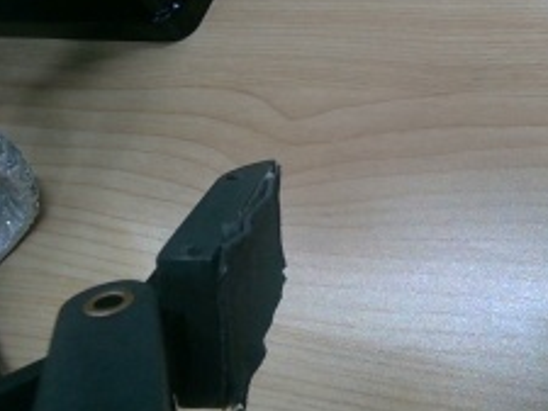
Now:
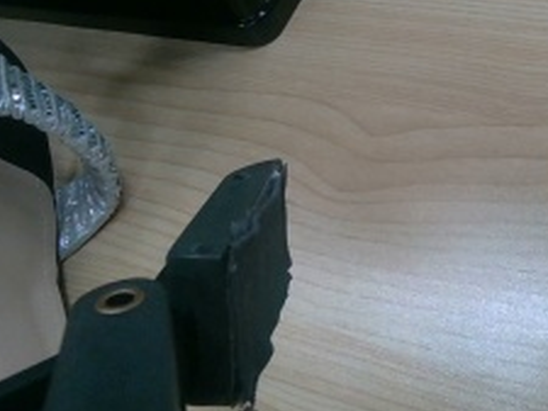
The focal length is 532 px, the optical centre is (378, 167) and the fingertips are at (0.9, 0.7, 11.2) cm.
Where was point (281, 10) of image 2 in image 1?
[197, 1]
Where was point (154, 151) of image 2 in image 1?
[74, 157]
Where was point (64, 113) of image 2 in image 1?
out of view
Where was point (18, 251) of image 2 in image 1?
out of view
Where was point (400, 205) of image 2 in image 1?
[324, 187]
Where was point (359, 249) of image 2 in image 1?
[303, 237]
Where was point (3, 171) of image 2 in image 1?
out of view
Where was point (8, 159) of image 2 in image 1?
out of view
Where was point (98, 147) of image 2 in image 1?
[5, 155]
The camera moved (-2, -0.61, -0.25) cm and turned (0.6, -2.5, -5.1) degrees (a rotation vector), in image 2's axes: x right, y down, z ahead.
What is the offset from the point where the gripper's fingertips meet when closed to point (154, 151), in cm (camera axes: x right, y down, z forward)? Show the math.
Same point in image 1: (74, 157)
Lens distortion: small
Without the rotation = (74, 157) rotated by (-0.6, 2.5, 5.1) degrees = (106, 137)
Disparity in x = 106 − 154 = -48 px
Pixels from centre = 106 − 378 = -272 px
Depth = (focal length × move right − pixels from centre × move ahead) ÷ disparity = (532 × (-2) − (-272) × (-0.25)) ÷ (-48) = (-1064 − 68) ÷ (-48) = -1132 ÷ (-48) = 23.6 cm
Right of the camera = (x − centre x) × depth ÷ focal length = (154 − 378) × 23.6 ÷ 532 = -9.9 cm
Down from the camera = (y − centre y) × depth ÷ focal length = (151 − 167) × 23.6 ÷ 532 = -0.7 cm
Offset = (right, down, depth) − fingertips = (-9.9, -0.7, 23.6) − (0.9, 0.7, 11.2) = (-10.8, -1.4, 12.4) cm
Is that point where the fingertips would close? no
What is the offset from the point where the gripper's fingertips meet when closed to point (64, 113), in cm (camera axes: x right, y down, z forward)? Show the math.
Same point in image 1: out of view, so can't triangulate
Depth by eye ≈ 18.7 cm
Right of the camera ≈ -11.2 cm
Down from the camera ≈ -1.9 cm
Offset = (right, down, depth) − fingertips = (-11.2, -1.9, 18.7) − (0.9, 0.7, 11.2) = (-12.1, -2.6, 7.5) cm
Is that point where the fingertips would close? no
